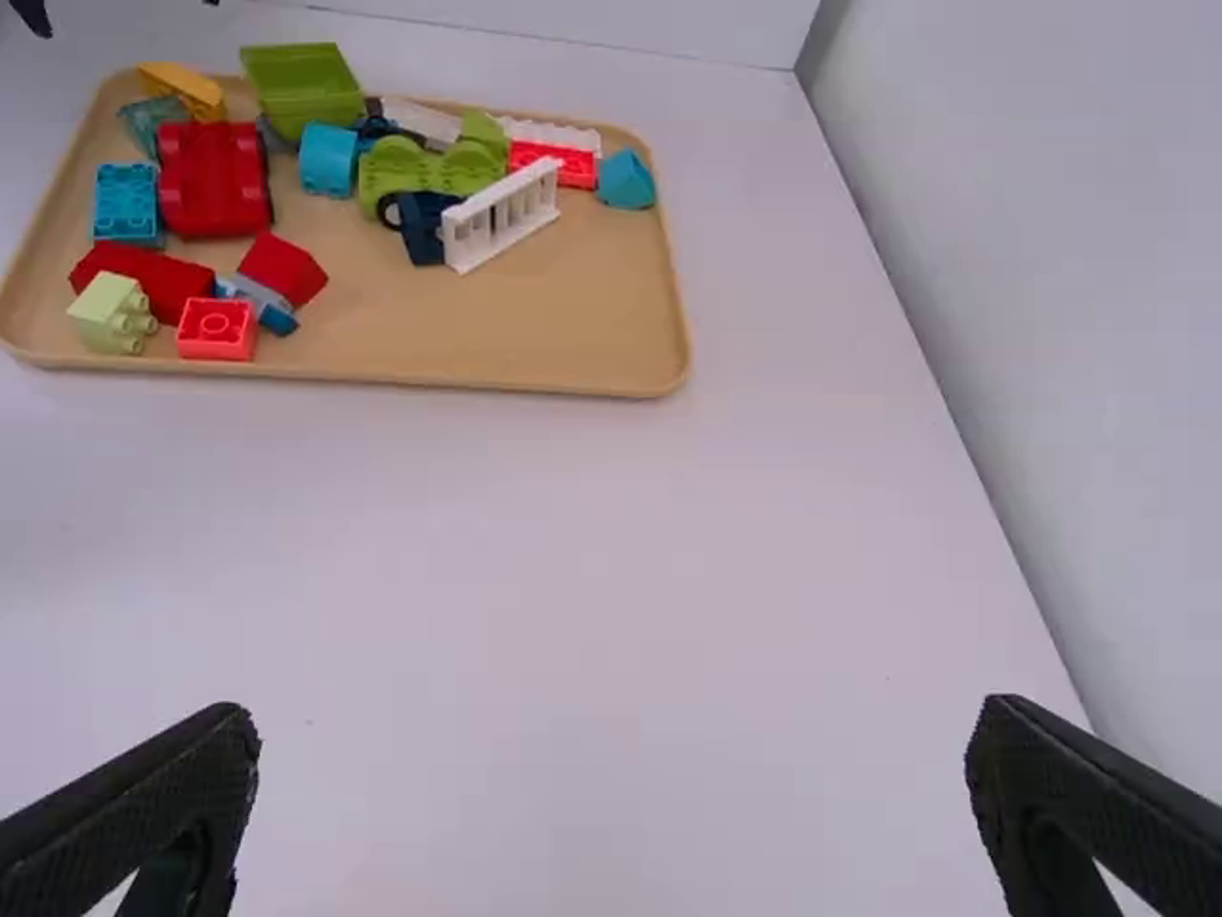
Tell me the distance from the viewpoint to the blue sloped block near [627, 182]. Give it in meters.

around 0.53 meters

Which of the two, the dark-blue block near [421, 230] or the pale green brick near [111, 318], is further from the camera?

the dark-blue block

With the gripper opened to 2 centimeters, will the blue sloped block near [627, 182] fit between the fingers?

nope

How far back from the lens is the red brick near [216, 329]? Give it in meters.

around 0.40 meters

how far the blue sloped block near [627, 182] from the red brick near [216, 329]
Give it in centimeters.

around 29 centimeters

